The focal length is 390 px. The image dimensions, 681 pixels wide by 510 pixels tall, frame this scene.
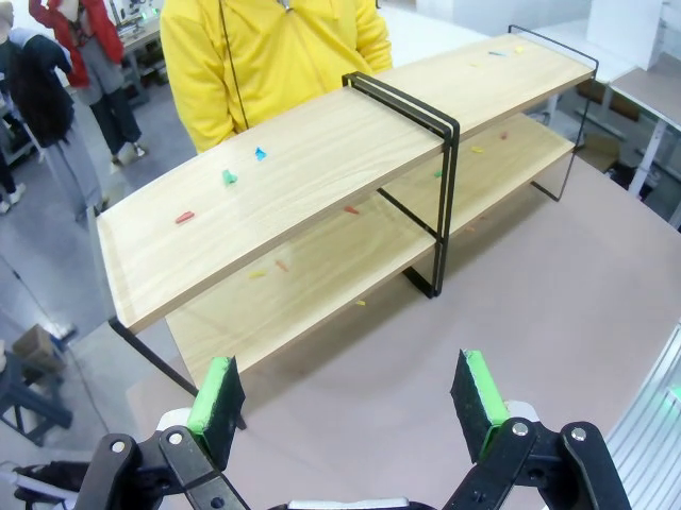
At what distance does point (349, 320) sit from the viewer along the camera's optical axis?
68.3 centimetres

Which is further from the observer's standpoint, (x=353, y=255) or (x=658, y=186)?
(x=658, y=186)

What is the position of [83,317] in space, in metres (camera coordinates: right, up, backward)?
(-1.373, -0.302, -1.731)

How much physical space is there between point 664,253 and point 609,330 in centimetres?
29.4

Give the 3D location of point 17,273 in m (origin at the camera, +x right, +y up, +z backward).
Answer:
(-2.254, -0.090, -2.017)

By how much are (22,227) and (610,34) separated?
4.186 meters

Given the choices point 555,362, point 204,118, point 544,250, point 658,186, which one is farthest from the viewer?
point 658,186

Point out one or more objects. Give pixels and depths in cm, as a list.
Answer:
- shelves (319, 159): 42.6 cm

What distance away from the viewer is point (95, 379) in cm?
150.6

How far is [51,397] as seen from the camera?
4.750 feet

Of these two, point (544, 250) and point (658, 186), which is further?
point (658, 186)

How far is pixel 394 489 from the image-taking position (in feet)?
1.634

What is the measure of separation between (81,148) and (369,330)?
2.330 meters

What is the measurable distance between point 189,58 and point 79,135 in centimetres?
203.7

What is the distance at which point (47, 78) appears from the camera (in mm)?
1509

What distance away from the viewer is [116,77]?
205.9 cm

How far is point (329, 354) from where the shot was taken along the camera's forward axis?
647 mm

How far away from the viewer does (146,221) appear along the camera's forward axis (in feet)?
1.326
